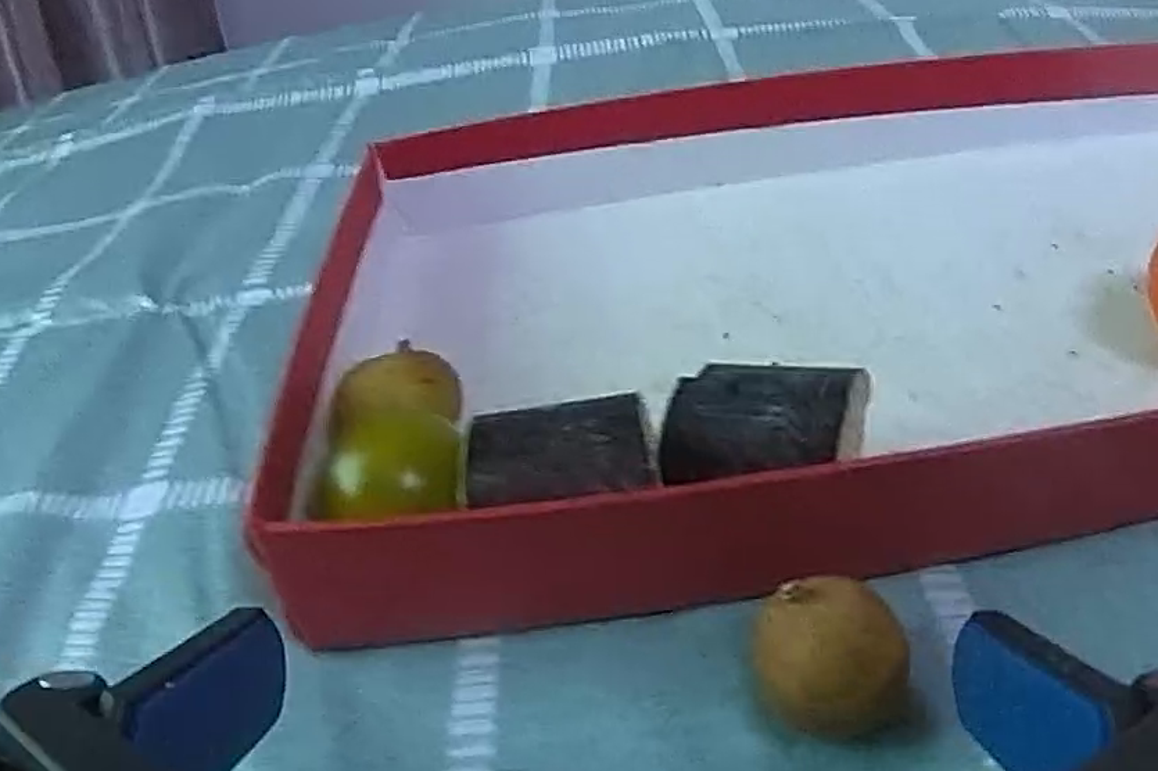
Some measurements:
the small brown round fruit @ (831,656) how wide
2.4 centimetres

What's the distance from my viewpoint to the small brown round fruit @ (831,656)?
14.9 centimetres

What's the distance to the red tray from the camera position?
32.3 centimetres

